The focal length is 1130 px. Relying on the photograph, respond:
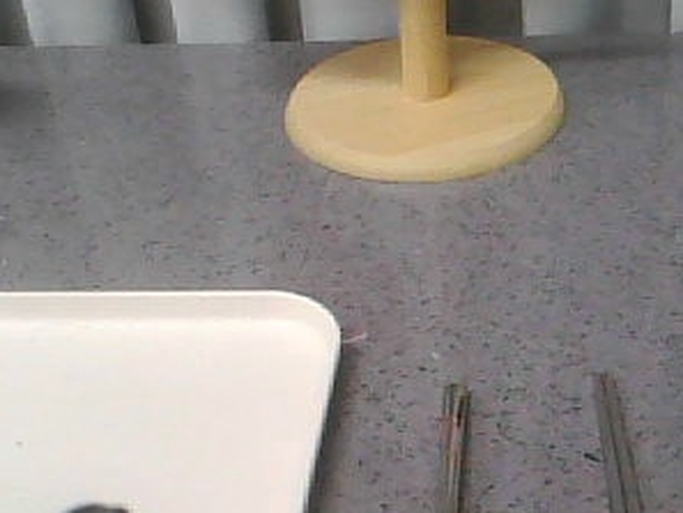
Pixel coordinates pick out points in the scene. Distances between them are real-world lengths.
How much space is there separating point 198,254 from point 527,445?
19.0 centimetres

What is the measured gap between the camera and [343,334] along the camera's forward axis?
0.458 meters

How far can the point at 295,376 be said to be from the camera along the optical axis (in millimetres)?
436

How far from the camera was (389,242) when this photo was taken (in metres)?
0.509

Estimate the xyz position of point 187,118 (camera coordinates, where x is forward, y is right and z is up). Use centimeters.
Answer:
(62.8, -8.3, 7.5)

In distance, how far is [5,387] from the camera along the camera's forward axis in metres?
0.449

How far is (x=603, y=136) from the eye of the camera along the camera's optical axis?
0.567m

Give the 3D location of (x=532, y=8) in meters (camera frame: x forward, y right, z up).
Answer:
(0.683, 0.116, 0.151)

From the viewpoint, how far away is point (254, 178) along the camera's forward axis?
1.866 feet

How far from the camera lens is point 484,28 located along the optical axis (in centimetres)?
70.2

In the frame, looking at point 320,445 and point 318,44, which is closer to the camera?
point 320,445

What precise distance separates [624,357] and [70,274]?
0.803ft

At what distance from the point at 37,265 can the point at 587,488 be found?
0.272 meters

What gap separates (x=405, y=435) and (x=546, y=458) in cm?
5.1

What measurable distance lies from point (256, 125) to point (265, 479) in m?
0.266

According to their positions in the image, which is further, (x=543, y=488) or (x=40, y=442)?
(x=40, y=442)

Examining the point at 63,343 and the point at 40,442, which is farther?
the point at 63,343

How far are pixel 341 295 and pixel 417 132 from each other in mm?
123

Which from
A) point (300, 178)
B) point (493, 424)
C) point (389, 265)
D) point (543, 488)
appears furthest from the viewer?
point (300, 178)

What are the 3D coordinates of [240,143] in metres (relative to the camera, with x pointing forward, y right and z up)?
(0.599, -0.052, 0.059)

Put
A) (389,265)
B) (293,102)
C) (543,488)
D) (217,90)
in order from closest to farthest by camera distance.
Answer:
(543,488) < (389,265) < (293,102) < (217,90)

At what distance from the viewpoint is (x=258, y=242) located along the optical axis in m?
0.519

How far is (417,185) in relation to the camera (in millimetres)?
548
